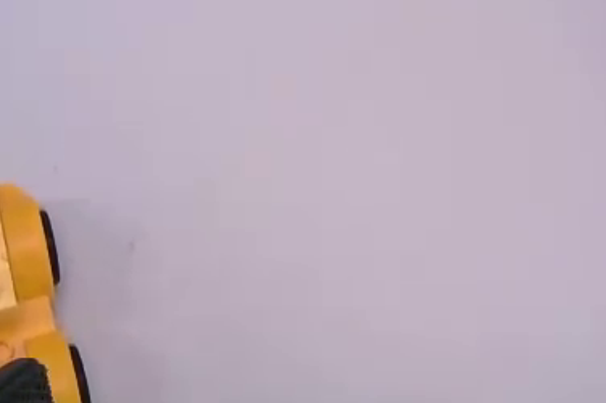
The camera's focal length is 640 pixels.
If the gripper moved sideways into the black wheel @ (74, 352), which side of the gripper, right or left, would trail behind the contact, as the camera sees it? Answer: right
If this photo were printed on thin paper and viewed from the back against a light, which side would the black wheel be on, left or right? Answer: right
